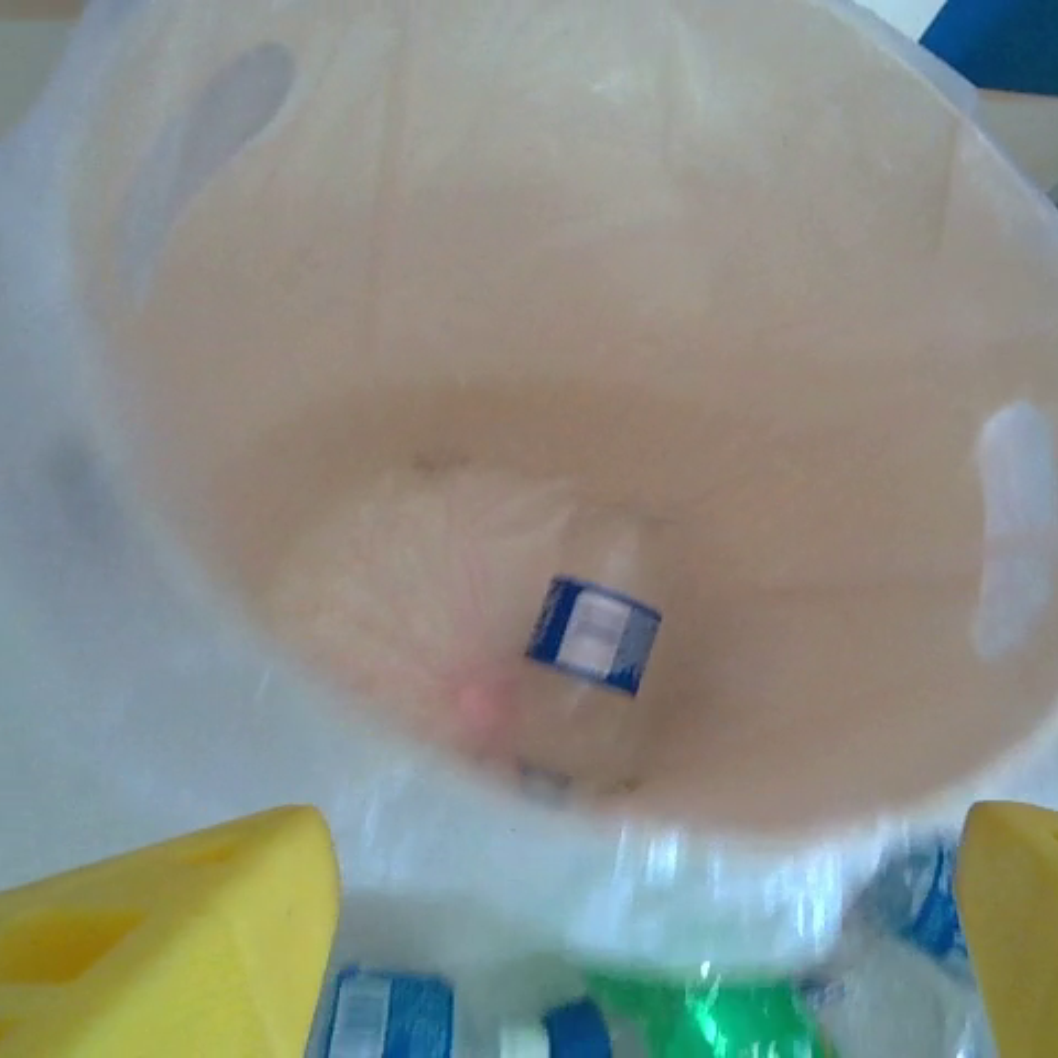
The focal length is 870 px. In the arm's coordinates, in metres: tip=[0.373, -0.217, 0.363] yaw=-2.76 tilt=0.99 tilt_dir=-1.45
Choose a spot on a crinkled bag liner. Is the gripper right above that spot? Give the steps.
Crinkled bag liner: pixel (653, 851)
Where the gripper would land: (515, 899)
Error right in the picture ≈ 0.020 m
Error up in the picture ≈ 0.006 m
Picture right, in the arm's axes = (cos(yaw), sin(yaw)) = (cos(-2.76), sin(-2.76)) = (-0.928, -0.372)
Picture up, in the arm's axes = (-sin(yaw), cos(yaw)) = (0.372, -0.928)
Move = error right × picture right + error up × picture up = 0.020 × (-0.928, -0.372) + 0.006 × (0.372, -0.928) = (-0.016, -0.013) m
Target = tip + move = (0.373, -0.217) + (-0.016, -0.013) = (0.357, -0.230) m
Distance to move = √((-0.016)² + (-0.013)²) = 0.021 m
Lined up (within 0.02 m)? 0.021 ≥ 0.02, so no
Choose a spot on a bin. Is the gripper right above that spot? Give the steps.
Bin: pixel (810, 333)
Where the gripper would land: (515, 899)
Error right in the picture ≈ 0.122 m
Error up in the picture ≈ 0.213 m
Picture right, in the arm's axes = (cos(yaw), sin(yaw)) = (cos(-2.76), sin(-2.76)) = (-0.928, -0.372)
Picture up, in the arm's axes = (-sin(yaw), cos(yaw)) = (0.372, -0.928)
Move = error right × picture right + error up × picture up = 0.122 × (-0.928, -0.372) + 0.213 × (0.372, -0.928) = (-0.034, -0.243) m
Target = tip + move = (0.373, -0.217) + (-0.034, -0.243) = (0.339, -0.460) m
Distance to move = √((-0.034)² + (-0.243)²) = 0.245 m
Lined up (within 0.02 m)? 0.245 ≥ 0.02, so no
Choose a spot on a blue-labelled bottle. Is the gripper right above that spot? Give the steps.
Blue-labelled bottle: pixel (594, 635)
Where the gripper would land: (515, 899)
Error right in the picture ≈ 0.085 m
Error up in the picture ≈ 0.140 m
Picture right, in the arm's axes = (cos(yaw), sin(yaw)) = (cos(-2.76), sin(-2.76)) = (-0.928, -0.372)
Picture up, in the arm's axes = (-sin(yaw), cos(yaw)) = (0.372, -0.928)
Move = error right × picture right + error up × picture up = 0.085 × (-0.928, -0.372) + 0.140 × (0.372, -0.928) = (-0.027, -0.162) m
Target = tip + move = (0.373, -0.217) + (-0.027, -0.162) = (0.346, -0.379) m
Distance to move = √((-0.027)² + (-0.162)²) = 0.164 m
Lined up (within 0.02 m)? 0.164 ≥ 0.02, so no
